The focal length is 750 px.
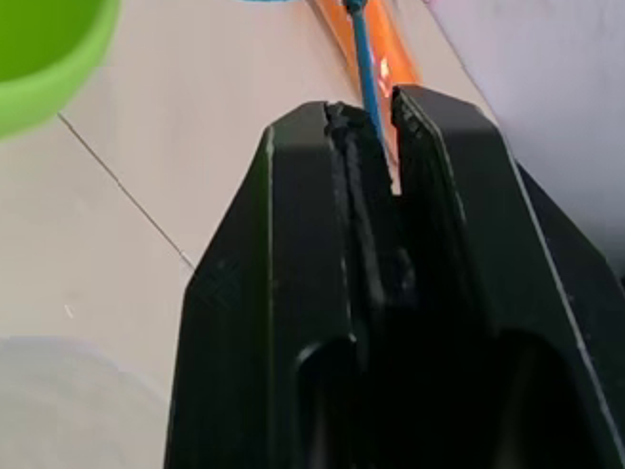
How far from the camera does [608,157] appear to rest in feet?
2.424

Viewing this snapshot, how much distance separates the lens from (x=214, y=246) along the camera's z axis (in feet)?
0.227

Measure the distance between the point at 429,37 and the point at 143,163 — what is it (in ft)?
1.375

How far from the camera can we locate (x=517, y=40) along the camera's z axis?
0.686m

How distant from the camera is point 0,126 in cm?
15.9

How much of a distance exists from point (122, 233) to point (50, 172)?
0.040 meters

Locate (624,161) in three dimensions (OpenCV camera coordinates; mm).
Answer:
(310, -73, 737)

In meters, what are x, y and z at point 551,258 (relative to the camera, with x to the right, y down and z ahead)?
(0.020, 0.002, 0.064)

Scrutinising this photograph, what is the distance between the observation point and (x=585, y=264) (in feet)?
0.214

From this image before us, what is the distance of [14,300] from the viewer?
25.0 centimetres

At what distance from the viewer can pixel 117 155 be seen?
312 mm

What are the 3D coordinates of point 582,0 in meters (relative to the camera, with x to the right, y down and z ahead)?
(0.241, -0.208, 0.646)

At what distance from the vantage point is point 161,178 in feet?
1.087

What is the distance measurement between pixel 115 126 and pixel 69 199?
0.152ft

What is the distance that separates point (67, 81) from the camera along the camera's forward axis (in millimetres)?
172
